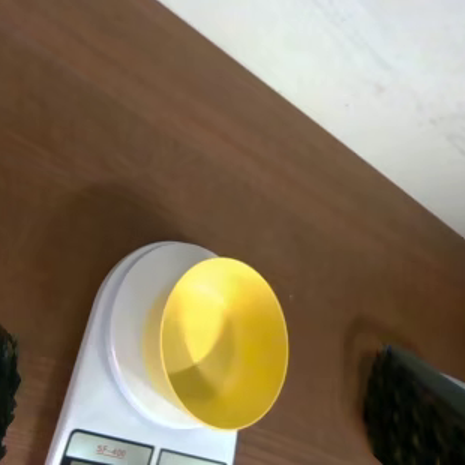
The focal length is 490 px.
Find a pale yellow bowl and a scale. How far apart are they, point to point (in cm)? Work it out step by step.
Pale yellow bowl: pixel (215, 336), depth ≈ 39.5 cm
Scale: pixel (120, 426), depth ≈ 34.4 cm
Difference in the image plane ≈ 8.4 cm
Depth difference = 39.5 − 34.4 = 5.1 cm
Total distance = √(difference in the image plane² + depth difference²) = √(8.4² + 5.1²) = 9.8 cm
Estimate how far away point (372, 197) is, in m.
0.687
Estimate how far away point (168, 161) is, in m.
0.473
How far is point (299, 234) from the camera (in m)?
0.562
